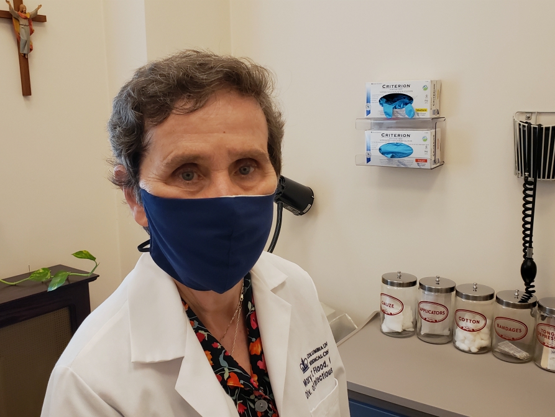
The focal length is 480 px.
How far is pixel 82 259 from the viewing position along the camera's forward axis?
1.98m

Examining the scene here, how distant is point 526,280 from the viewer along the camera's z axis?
145cm

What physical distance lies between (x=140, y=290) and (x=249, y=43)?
1.42 m

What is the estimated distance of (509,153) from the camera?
58.8 inches

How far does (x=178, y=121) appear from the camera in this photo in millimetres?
838

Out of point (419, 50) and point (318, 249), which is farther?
point (318, 249)

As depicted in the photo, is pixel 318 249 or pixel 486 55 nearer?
pixel 486 55

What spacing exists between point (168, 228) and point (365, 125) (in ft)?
3.62

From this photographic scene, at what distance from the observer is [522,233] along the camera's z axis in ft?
4.91

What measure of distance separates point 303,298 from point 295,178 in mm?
891

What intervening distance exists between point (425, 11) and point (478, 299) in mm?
952

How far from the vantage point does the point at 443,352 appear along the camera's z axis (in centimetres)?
147

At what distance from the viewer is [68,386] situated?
774mm

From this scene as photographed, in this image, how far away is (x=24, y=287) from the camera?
1634mm

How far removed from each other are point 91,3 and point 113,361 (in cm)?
161

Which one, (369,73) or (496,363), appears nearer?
(496,363)

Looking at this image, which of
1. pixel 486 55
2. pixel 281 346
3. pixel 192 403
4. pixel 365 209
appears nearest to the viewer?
pixel 192 403

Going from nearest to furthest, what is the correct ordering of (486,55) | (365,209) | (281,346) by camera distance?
(281,346) < (486,55) < (365,209)

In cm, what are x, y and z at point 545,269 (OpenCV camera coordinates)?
(85, 19, 148)

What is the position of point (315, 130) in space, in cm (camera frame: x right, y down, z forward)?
(15, -31, 189)

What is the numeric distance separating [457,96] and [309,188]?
639 mm

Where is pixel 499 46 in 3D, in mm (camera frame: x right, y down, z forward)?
(692, -503, 1469)

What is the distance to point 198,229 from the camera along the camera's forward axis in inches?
33.0
